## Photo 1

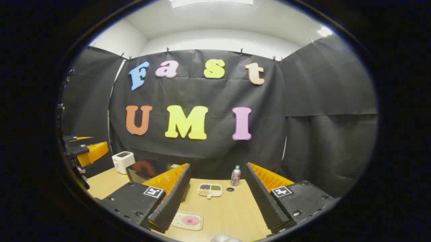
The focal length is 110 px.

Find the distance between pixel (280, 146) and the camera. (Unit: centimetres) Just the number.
87.0
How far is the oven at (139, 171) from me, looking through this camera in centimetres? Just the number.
43.9
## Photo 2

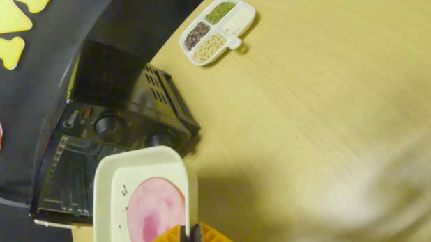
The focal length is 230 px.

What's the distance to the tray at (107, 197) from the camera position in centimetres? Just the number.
20.2
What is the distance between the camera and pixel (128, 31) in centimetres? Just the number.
55.6
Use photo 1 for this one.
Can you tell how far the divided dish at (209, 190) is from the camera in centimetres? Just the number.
58.5
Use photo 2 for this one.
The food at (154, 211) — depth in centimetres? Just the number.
16.3
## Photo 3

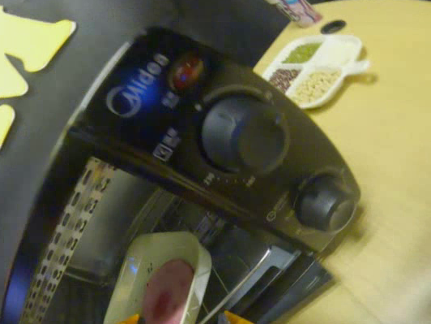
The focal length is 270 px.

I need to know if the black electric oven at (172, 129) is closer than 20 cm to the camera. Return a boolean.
true
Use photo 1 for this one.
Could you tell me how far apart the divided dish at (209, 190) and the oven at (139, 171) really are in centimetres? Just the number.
46.4
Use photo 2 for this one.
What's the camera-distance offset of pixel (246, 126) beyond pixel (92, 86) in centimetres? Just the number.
5.3
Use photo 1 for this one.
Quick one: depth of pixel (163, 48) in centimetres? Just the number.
86.7
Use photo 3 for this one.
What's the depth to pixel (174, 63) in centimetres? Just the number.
9.3
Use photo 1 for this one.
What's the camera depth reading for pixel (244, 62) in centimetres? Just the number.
94.6
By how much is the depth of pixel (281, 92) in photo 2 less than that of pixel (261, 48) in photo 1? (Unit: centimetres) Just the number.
72.5
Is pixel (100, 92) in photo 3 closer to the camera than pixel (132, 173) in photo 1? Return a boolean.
true
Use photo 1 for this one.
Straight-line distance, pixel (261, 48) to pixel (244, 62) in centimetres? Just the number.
49.1
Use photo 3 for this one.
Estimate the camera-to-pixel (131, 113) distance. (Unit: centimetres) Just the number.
8.9
